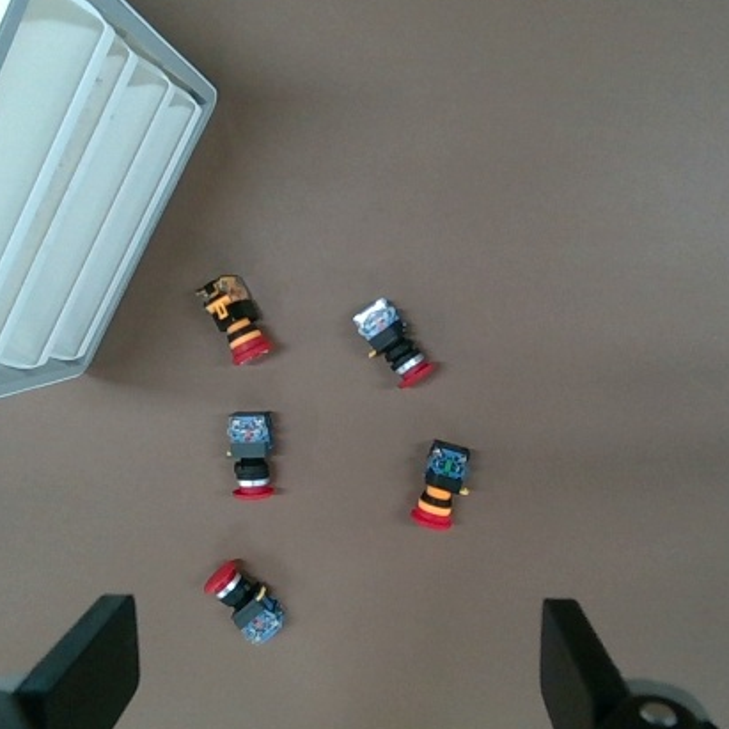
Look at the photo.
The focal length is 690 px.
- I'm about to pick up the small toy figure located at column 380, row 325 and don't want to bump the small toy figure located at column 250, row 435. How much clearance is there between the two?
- 10.4 cm.
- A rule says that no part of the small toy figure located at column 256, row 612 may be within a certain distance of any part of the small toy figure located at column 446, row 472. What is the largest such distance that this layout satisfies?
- 15.8 cm.
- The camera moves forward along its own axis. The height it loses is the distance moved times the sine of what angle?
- 82°.
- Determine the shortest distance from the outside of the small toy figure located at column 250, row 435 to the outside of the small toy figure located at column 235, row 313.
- 4.3 cm.
